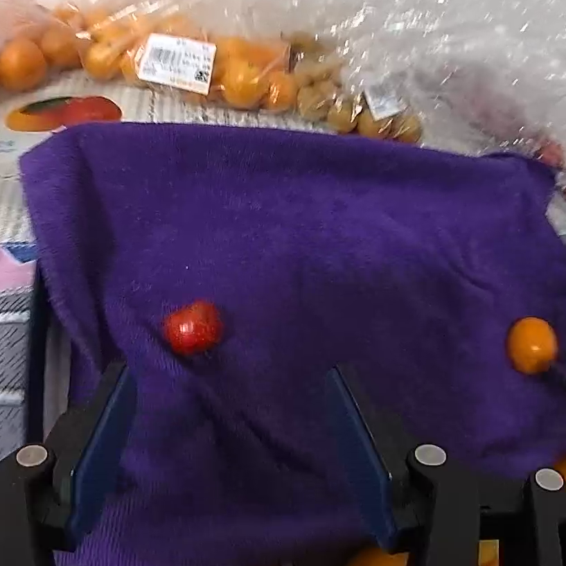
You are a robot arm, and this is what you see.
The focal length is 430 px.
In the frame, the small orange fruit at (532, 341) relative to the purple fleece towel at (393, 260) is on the right.
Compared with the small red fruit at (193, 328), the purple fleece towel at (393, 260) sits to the right in the photo.
